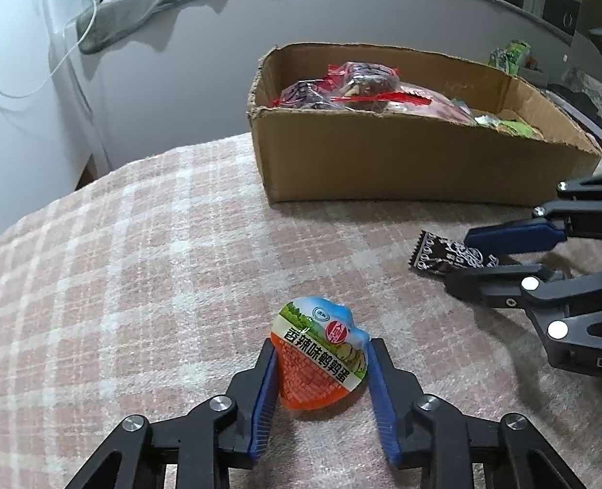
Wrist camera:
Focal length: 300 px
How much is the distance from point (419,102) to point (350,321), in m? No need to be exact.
Best guess: 0.12 m.
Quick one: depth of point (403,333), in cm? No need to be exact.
It's about 13 cm away.
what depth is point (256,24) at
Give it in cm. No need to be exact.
About 49 cm.
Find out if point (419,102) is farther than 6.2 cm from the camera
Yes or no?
Yes
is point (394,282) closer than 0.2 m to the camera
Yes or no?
Yes
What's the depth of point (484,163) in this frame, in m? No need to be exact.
0.15 m.
